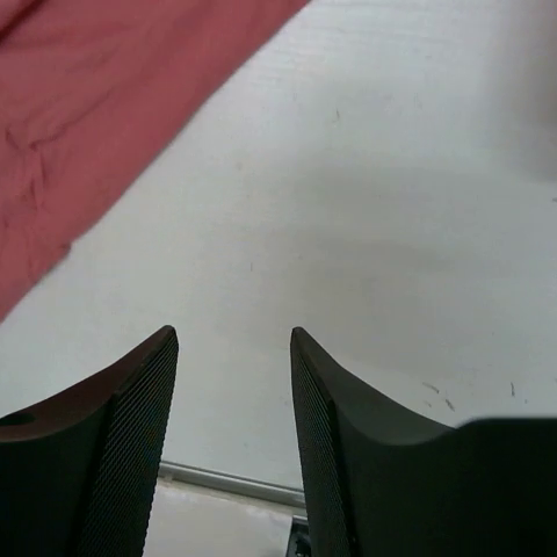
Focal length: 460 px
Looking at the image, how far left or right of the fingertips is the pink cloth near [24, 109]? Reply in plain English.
Lining my fingers up with the pink cloth near [24, 109] takes a sideways move of 0.157 meters left.
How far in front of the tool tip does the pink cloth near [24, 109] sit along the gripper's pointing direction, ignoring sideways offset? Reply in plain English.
Counting only the direction the gripper points, the pink cloth near [24, 109] is ahead of the jaw tips by 0.218 meters.
